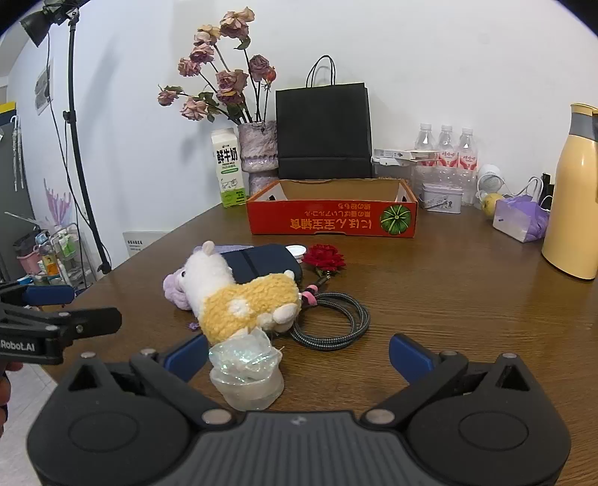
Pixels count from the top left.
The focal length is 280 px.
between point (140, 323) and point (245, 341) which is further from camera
point (140, 323)
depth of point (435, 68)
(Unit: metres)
0.550 m
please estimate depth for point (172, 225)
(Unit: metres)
1.105 m
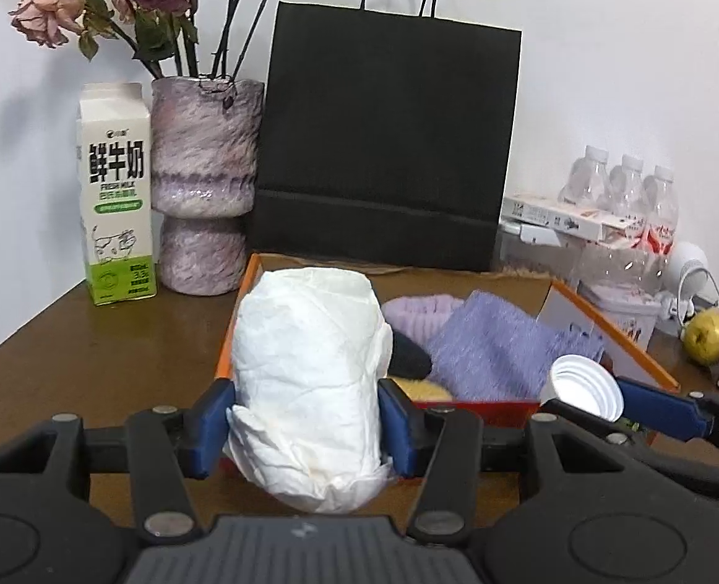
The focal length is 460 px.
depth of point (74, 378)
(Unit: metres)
0.314 m
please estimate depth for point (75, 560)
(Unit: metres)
0.044 m
